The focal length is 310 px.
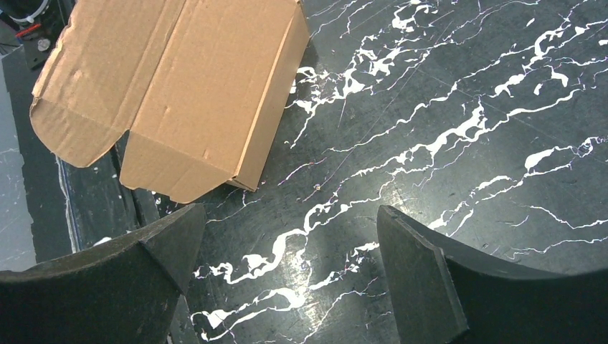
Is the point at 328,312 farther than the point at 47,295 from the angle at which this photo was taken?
Yes

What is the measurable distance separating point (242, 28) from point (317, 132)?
0.12m

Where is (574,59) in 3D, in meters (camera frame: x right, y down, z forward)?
(0.238, -0.102, 0.272)

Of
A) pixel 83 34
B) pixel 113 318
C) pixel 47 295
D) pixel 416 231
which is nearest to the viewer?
pixel 47 295

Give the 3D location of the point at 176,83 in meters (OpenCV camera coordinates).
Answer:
(-0.088, -0.063, 0.214)

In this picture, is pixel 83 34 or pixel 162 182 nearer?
pixel 83 34

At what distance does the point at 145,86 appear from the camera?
0.644 ft

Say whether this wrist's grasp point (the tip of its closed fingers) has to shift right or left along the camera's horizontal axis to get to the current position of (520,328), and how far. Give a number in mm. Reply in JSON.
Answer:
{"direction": "right", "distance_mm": 48}

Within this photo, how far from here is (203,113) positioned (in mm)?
233

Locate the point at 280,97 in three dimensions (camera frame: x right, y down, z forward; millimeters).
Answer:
(-24, -77, 311)

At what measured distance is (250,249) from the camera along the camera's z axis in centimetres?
29.5

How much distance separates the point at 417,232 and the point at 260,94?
207 millimetres

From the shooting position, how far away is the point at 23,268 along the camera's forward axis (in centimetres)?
34.7

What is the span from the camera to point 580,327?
1.80 inches

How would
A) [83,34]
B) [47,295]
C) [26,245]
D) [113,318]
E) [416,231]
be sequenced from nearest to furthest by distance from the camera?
[47,295]
[113,318]
[416,231]
[83,34]
[26,245]

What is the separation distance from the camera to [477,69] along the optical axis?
0.946ft

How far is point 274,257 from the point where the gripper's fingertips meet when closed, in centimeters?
15.2

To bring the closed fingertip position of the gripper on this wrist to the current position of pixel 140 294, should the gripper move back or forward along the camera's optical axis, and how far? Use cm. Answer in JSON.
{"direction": "back", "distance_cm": 5.8}

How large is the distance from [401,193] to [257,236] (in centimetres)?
13.9

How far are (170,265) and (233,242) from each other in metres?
0.19

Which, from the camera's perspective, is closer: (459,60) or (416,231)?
(416,231)

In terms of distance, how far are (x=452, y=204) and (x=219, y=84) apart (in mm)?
216

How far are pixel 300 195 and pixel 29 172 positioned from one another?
0.35 m

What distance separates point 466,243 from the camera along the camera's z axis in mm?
255

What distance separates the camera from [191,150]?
22.9cm

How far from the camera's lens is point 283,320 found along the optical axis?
0.27 meters

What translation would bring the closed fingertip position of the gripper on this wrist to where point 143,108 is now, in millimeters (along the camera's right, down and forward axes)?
(-95, -60, 49)
